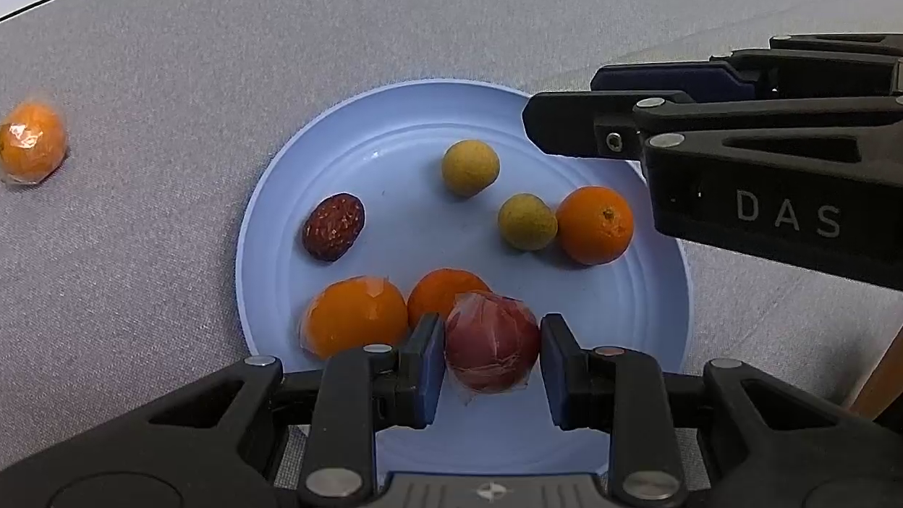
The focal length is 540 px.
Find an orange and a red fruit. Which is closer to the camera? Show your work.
Orange: at (593, 216), depth ≈ 24.4 cm
Red fruit: at (489, 333), depth ≈ 13.7 cm
Comparison: 13.7 < 24.4
Closer to the camera: red fruit
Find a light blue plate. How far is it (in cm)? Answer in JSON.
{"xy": [376, 147], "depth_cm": 25.9}
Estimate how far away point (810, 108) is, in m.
0.099
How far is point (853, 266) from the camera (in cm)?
7.5
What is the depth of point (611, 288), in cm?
25.5
